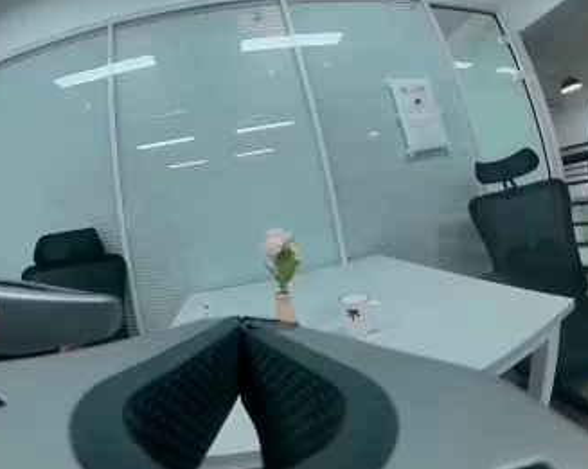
nearer item, the spot at pixel x=96, y=225 vs the vase at x=281, y=297 = The vase at x=281, y=297
line length the vase at x=281, y=297 to the spot at pixel x=265, y=123 = 0.99 m
distance camera to the spot at pixel x=141, y=44 = 1.17 m
the spot at pixel x=364, y=135 range from camera = 1.49 m
the spot at pixel x=256, y=155 camera depth = 1.36 m
the spot at pixel x=265, y=123 depth from viewpoint = 1.36 m
